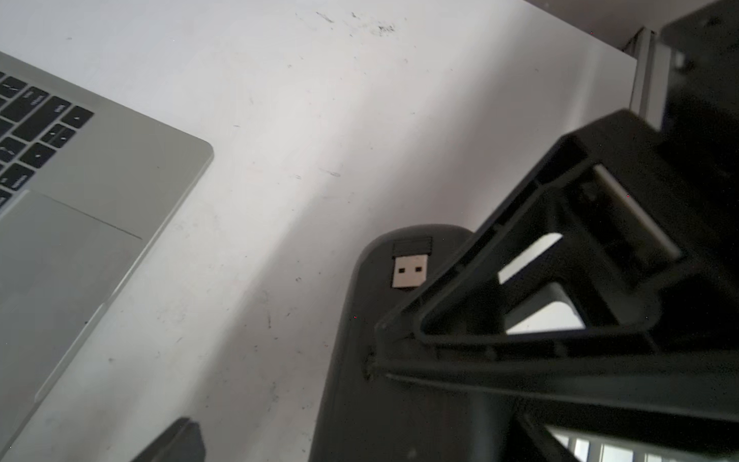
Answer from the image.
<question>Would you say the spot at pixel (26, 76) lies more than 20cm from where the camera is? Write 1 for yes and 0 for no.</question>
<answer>1</answer>
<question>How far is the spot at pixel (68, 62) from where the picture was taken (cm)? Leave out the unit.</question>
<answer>27.7</answer>
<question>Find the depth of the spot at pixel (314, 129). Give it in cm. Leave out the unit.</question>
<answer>29.9</answer>
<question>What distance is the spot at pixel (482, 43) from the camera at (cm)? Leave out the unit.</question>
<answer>40.5</answer>
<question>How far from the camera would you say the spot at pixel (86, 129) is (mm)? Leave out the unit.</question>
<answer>251</answer>
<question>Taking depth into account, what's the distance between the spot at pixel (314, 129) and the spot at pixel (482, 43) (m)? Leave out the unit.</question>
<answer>0.240</answer>
